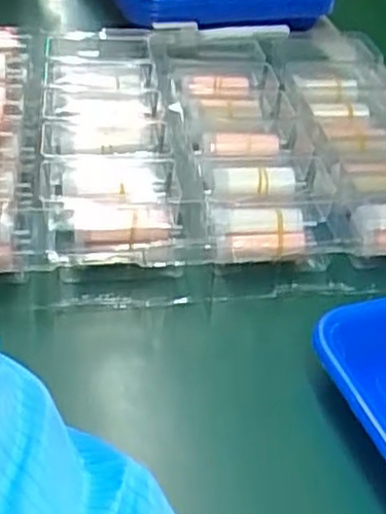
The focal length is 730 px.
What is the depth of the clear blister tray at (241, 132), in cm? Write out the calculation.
Opposite edges: (213, 33), (256, 262)
Actual size ~ 18.3 cm
Apparent size = sqrt((256 - 213)**2 + (262 - 33)**2) = 233 px
Distance = focal length * actual size / apparent size = 730 * 18.3 / 233 = 57.3 cm
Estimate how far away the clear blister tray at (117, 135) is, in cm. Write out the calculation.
Opposite edges: (107, 33), (105, 265)
Actual size ~ 17.5 cm
Apparent size = sqrt((107 - 105)**2 + (265 - 33)**2) = 232 px
Distance = focal length * actual size / apparent size = 730 * 17.5 / 232 = 55.1 cm
